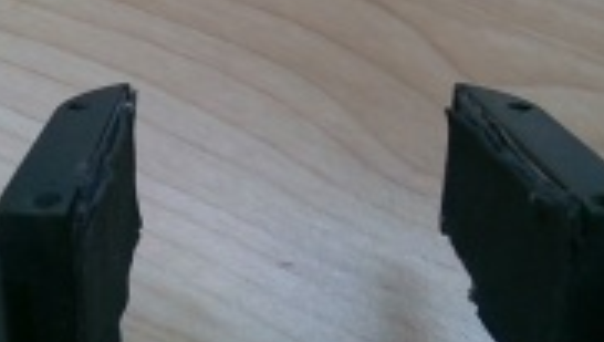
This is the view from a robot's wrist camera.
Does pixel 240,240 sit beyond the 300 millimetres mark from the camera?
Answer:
no
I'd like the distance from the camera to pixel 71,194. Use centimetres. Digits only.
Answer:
7.2
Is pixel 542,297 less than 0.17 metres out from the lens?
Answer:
yes
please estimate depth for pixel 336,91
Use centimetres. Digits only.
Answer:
15.6
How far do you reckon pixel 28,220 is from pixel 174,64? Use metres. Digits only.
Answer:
0.094
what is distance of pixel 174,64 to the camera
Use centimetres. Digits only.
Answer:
15.8
